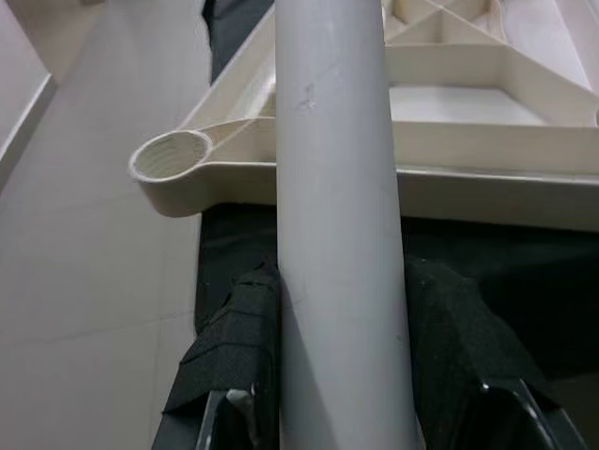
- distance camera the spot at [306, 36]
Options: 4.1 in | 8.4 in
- 4.1 in
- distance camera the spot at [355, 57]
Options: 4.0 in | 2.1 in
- 4.0 in
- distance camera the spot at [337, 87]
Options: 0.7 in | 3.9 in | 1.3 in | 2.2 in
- 3.9 in
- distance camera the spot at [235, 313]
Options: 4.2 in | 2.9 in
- 2.9 in
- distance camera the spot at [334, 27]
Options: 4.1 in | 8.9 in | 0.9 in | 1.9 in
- 4.1 in
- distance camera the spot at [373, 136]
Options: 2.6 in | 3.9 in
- 3.9 in
